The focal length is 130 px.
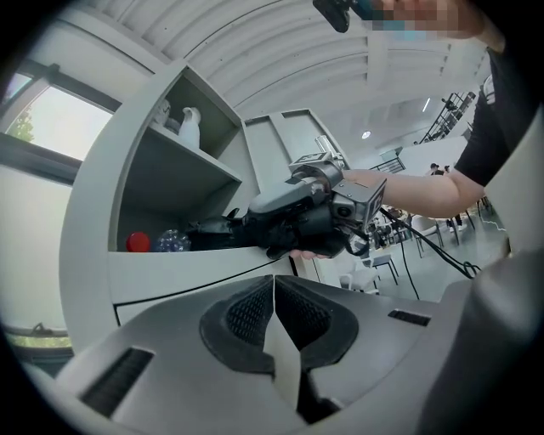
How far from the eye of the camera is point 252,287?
3.27 inches

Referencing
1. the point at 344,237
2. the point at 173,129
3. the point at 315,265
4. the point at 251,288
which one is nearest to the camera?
the point at 251,288

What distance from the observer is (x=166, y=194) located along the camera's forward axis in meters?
0.289

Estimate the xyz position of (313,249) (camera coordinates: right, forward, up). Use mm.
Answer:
(54, 164, -44)

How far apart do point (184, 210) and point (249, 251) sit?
1.207ft

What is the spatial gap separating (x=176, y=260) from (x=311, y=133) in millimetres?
414

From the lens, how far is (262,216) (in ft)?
0.482

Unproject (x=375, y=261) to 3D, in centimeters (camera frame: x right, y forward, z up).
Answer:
(146.4, 148.8, -63.5)

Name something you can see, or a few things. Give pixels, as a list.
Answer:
- umbrella (223, 232)

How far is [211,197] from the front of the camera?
366mm

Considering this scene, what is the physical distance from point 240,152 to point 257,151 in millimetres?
53

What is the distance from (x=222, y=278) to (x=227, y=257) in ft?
0.073

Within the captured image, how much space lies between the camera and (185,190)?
0.994ft

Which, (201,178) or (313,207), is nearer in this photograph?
(313,207)

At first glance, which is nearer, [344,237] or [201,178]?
[344,237]

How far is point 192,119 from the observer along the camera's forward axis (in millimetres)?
241

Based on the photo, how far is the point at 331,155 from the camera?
0.199 meters

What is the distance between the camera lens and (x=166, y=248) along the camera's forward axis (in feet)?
0.515
